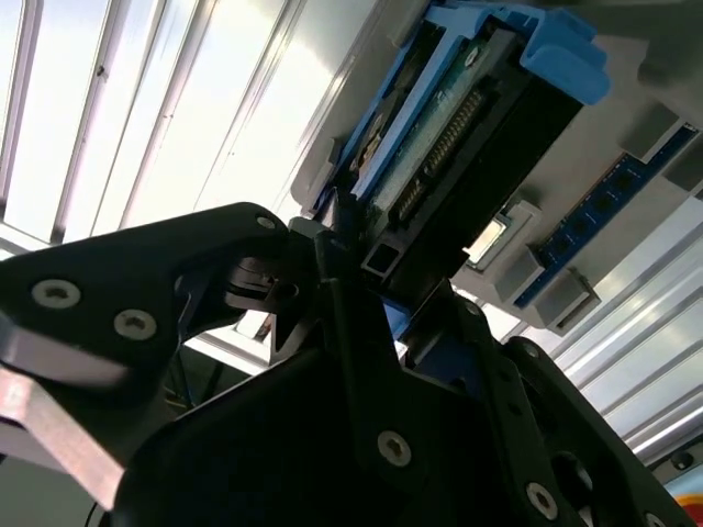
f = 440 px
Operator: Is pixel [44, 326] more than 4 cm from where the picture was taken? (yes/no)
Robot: Yes
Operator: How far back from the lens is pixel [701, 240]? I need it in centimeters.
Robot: 28 cm
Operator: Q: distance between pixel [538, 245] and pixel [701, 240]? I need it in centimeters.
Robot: 11 cm
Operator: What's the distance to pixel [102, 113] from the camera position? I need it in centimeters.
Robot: 26 cm
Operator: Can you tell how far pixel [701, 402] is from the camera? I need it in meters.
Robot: 0.35 m
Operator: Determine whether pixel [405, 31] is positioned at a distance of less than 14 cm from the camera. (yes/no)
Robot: No
